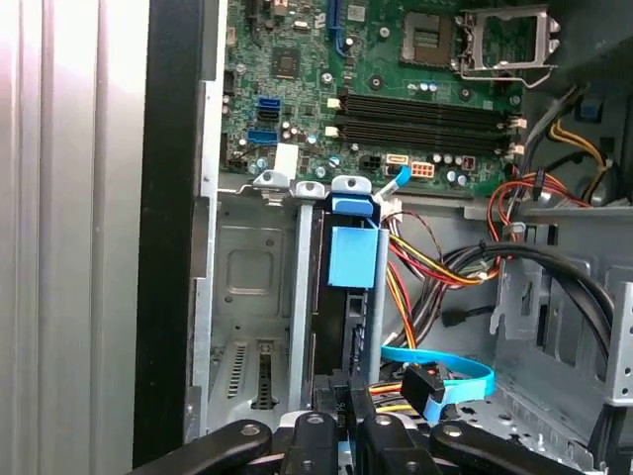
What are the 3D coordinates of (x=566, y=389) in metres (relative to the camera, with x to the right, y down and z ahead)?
(0.166, 0.098, 0.258)

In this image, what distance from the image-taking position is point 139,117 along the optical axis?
30.6 cm

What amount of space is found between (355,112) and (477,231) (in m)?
0.147

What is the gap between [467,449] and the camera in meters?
0.097

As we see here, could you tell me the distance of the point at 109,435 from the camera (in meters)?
0.320

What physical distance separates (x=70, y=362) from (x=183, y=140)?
0.263m

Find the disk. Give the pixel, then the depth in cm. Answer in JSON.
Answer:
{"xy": [354, 256], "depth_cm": 17.1}

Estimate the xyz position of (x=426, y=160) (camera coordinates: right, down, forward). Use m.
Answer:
(0.089, -0.066, 0.314)

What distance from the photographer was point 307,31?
0.297 m

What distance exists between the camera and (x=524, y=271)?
0.287 meters

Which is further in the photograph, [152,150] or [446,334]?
[446,334]

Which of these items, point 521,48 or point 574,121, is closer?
point 521,48

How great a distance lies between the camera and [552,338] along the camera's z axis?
0.331 meters

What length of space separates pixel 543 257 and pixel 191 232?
0.228 meters

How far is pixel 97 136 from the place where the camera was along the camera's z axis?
30.3 centimetres

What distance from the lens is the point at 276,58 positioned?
296 mm

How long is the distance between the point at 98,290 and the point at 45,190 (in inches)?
3.44

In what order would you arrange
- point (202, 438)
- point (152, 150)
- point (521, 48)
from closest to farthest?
point (202, 438), point (152, 150), point (521, 48)
